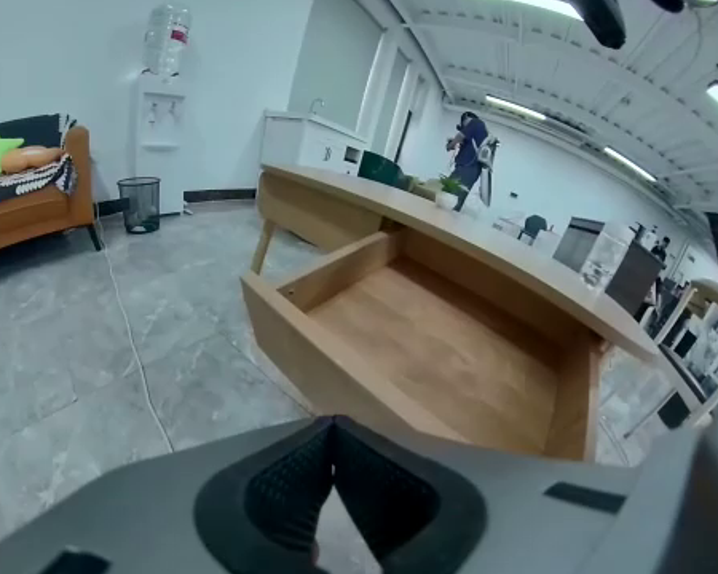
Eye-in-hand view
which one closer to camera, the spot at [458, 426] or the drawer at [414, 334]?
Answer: spot at [458, 426]
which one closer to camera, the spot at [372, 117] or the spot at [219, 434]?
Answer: spot at [219, 434]
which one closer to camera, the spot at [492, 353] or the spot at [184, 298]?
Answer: spot at [492, 353]
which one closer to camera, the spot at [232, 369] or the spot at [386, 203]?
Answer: spot at [386, 203]
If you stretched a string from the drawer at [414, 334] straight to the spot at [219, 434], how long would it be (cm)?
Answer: 41.5
